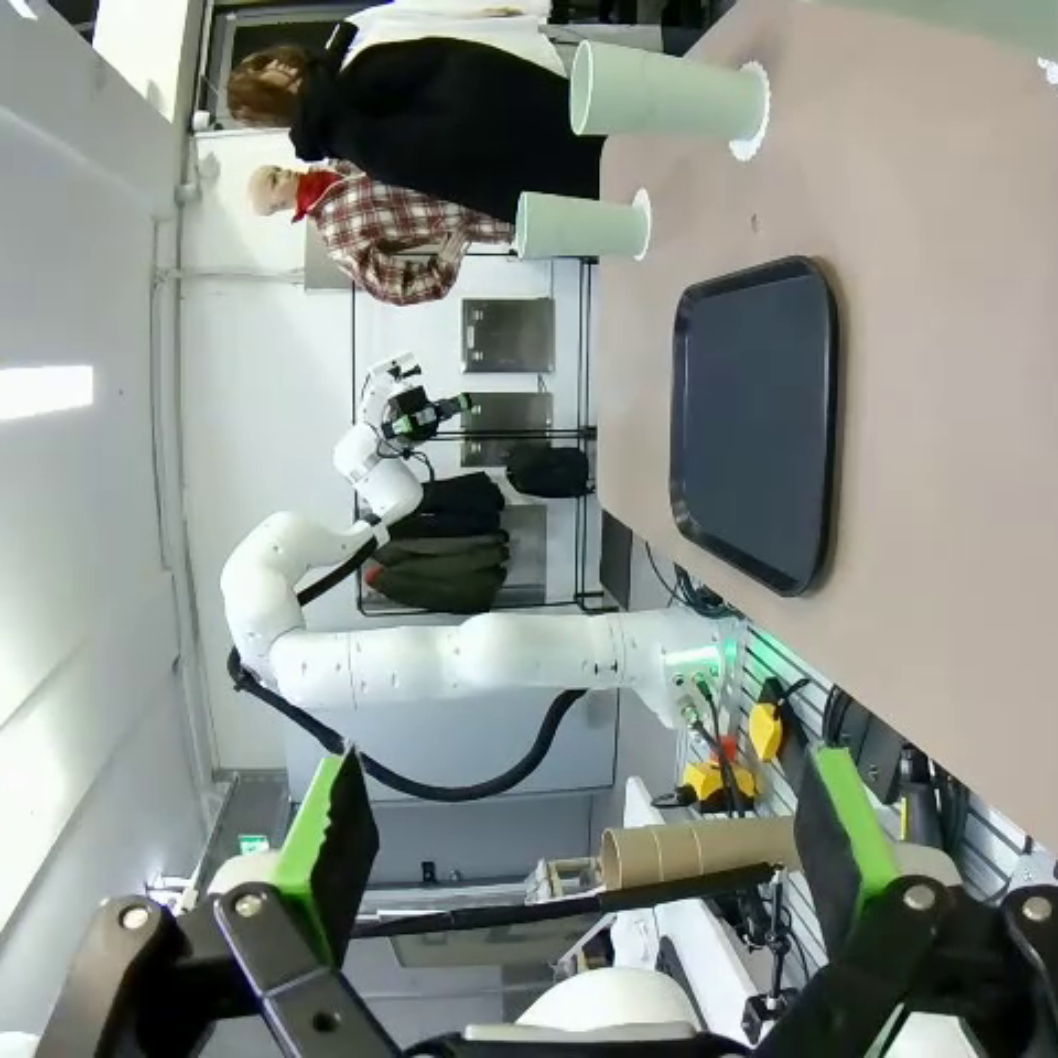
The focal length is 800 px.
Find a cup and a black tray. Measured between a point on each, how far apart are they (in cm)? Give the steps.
Cup: at (556, 225), depth ≈ 92.5 cm
Black tray: at (759, 329), depth ≈ 65.7 cm
Difference across the image ≈ 27.3 cm
Depth difference = 92.5 - 65.7 = 26.8 cm
Total distance = √(difference across the image² + depth difference²) = √(27.3² + 26.8²) = 38.3 cm
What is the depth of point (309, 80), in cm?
166.4
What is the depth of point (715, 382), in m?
0.770
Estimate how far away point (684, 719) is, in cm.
113.0
